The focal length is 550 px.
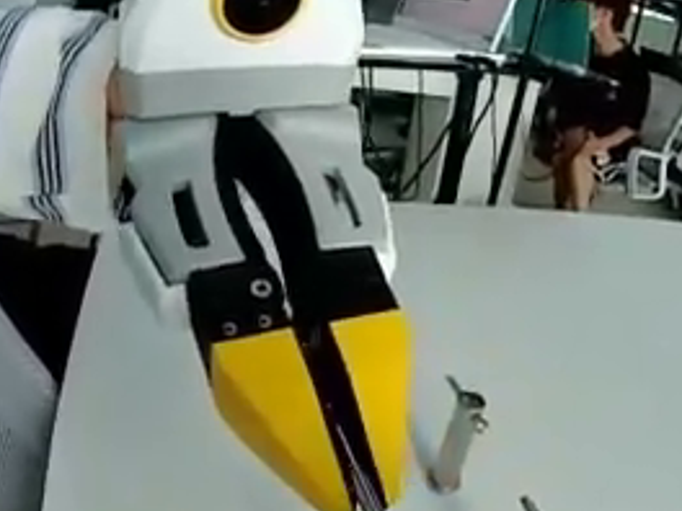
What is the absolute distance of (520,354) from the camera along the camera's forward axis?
0.39 meters

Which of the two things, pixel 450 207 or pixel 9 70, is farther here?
pixel 450 207

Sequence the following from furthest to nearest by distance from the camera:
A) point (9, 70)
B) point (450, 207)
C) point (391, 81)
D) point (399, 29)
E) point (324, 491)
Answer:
point (391, 81)
point (399, 29)
point (450, 207)
point (9, 70)
point (324, 491)

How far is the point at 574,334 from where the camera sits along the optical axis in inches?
16.69

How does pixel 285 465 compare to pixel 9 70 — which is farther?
pixel 9 70

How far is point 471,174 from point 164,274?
6.635 feet

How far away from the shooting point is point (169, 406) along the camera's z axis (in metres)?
0.30

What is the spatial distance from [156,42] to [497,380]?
30.7 cm

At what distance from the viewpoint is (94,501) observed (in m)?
0.24

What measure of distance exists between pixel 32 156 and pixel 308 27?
0.16 metres

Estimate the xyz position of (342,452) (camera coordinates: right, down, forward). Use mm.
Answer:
(0, 45, 120)

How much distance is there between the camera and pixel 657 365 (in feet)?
1.30

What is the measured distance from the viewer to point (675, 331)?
44.7 centimetres

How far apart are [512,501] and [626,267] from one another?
39.1cm

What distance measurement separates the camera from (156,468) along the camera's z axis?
10.33 inches

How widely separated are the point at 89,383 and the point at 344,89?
0.25m

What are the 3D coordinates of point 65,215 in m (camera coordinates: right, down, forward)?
(-0.131, -0.022, 0.239)

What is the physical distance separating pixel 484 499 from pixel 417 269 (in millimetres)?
252

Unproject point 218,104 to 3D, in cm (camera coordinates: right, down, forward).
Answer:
(-3.8, -4.7, 16.4)

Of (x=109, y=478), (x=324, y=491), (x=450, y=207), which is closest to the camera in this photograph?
(x=324, y=491)

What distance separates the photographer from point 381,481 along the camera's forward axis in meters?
0.12

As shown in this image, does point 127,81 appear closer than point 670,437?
Yes

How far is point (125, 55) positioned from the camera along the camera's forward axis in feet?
0.47
